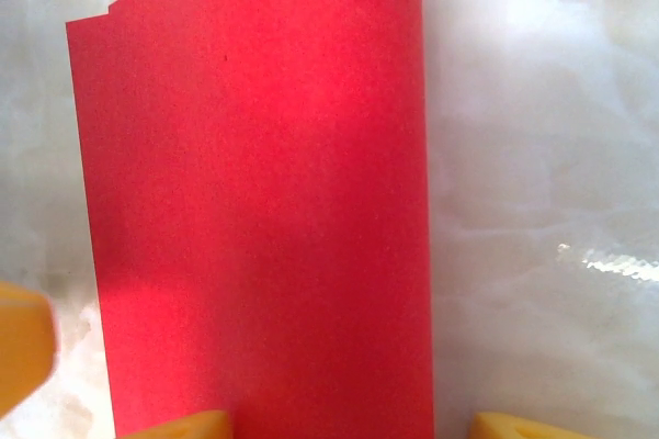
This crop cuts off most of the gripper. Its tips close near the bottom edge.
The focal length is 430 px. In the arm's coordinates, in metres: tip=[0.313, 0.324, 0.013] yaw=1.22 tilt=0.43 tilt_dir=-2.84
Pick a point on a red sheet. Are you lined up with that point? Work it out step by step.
Red sheet: at (252, 128)
Spot straight below the gripper: (354, 431)
Gap right in the picture ≈ -0.021 m
Gap up in the picture ≈ 0.065 m
Picture right, in the arm's axes = (cos(yaw), sin(yaw)) = (cos(1.22), sin(1.22)) = (0.344, 0.939)
Picture up, in the arm's axes = (-sin(yaw), cos(yaw)) = (-0.939, 0.344)
Move = gap right · picture right + gap up · picture up = -0.021 · (0.344, 0.939) + 0.065 · (-0.939, 0.344) = (-0.068, 0.003) m
New position = tip + move = (0.313, 0.324) + (-0.068, 0.003) = (0.245, 0.327) m
Length of the move = √((-0.068)² + 0.003²) = 0.068 m
Lined up (within 0.02 m)? 0.068 ≥ 0.02, so no
